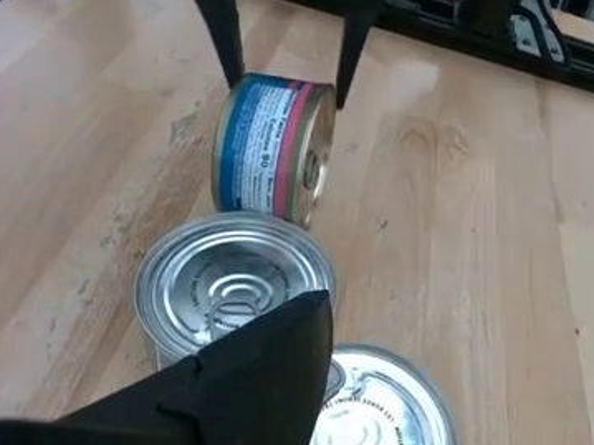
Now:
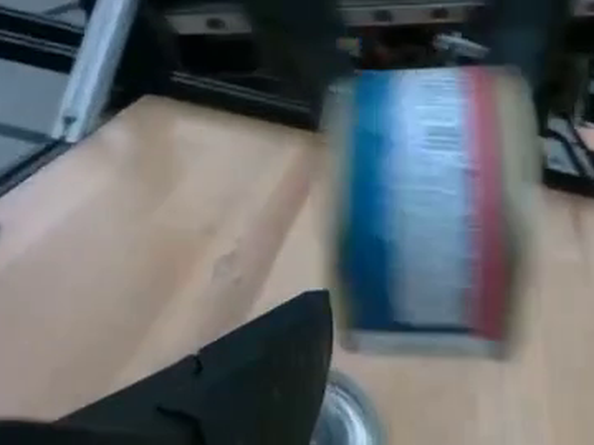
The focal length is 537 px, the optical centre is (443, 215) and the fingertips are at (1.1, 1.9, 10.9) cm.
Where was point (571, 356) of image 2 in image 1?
[523, 229]
